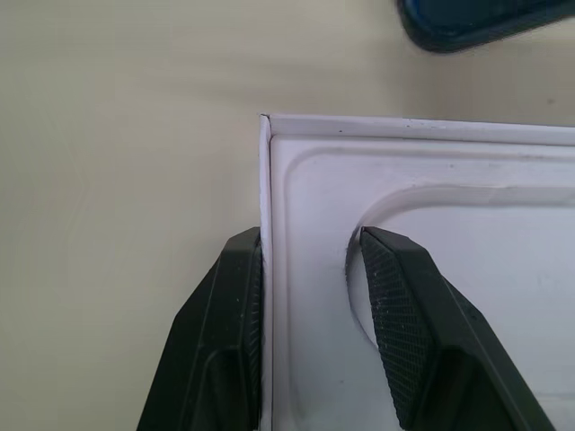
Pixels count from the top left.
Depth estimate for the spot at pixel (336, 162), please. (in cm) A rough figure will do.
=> I'd say 10 centimetres.
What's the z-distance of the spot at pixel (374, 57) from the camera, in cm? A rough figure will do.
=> Roughly 14 centimetres from the viewpoint.
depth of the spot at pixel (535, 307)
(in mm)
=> About 102 millimetres from the camera.
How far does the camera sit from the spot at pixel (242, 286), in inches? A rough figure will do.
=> Maybe 3 inches.
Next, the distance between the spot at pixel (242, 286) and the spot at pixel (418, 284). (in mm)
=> I'd say 33 millimetres.
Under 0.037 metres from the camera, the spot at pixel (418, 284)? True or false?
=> false
